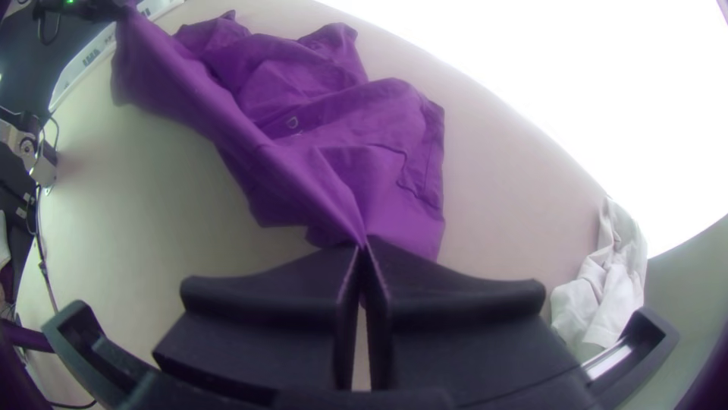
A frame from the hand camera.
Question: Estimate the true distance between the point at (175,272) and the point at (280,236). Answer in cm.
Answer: It comes to 12.7 centimeters.

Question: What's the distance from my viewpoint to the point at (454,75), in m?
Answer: That's 0.384 meters.

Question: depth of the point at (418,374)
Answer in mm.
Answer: That's 29 millimeters.

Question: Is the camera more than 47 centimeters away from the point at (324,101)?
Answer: no

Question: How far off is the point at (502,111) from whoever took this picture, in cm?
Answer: Depth: 36.0 centimeters.

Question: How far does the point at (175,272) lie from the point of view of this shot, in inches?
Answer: Approximately 8.0 inches.

